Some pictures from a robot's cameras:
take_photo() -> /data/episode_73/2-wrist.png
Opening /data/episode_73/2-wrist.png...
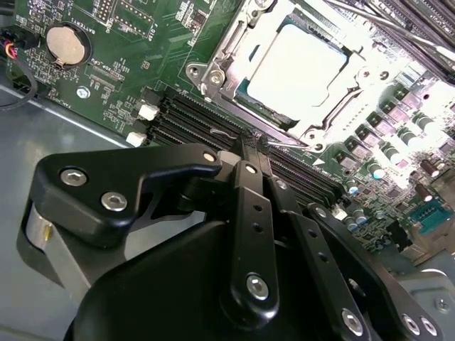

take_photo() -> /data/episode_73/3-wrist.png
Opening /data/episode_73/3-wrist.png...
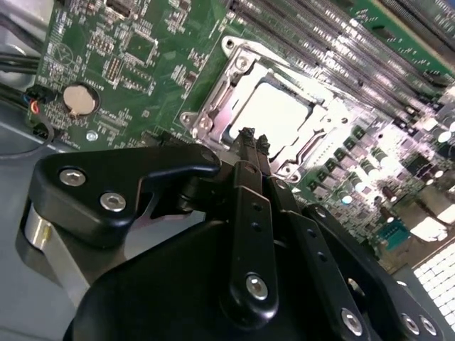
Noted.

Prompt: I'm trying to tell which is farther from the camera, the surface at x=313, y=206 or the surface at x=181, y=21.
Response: Probably the surface at x=181, y=21.

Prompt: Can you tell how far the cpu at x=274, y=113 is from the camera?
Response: 0.184 m, roughly.

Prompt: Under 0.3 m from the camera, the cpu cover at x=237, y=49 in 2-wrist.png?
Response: yes

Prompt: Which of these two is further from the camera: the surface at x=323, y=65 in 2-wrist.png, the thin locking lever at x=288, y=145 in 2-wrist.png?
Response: The thin locking lever at x=288, y=145 in 2-wrist.png is the farther one.

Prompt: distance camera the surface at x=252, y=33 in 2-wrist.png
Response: Close to 0.144 m.

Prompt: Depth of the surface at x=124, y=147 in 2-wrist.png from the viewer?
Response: Estimated at 0.184 m.

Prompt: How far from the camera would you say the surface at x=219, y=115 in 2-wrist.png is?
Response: It's 0.177 m away.

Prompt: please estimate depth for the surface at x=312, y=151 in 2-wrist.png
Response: 0.189 m from the camera.

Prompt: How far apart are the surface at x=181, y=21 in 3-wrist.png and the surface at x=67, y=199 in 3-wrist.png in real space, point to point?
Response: Somewhere around 0.135 m.

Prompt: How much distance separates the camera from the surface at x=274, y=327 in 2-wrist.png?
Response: 0.063 m, roughly.

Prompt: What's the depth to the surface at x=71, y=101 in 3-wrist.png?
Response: The surface at x=71, y=101 in 3-wrist.png sits about 0.181 m away.

